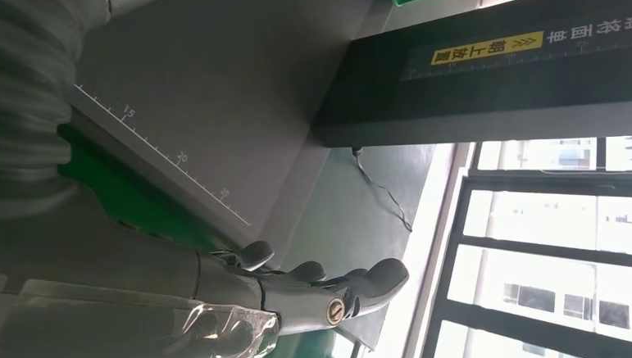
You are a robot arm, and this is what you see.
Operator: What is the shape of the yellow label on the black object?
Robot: A long rectangle
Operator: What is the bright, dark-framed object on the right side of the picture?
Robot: A window
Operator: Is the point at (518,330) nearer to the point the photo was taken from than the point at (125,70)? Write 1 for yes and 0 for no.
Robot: 0
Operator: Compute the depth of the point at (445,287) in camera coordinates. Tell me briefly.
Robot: Depth: 1.74 m.
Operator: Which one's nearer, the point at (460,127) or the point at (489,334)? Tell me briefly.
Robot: the point at (460,127)
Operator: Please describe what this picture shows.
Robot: A dark robotic hand is seen beside a grey surface with a white printed scale, near a large black box-like object and a bright window.
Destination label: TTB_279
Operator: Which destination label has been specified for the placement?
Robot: The specified destination label is TTB_279.
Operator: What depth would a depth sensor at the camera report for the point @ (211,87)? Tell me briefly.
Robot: It's about 0.26 m away.
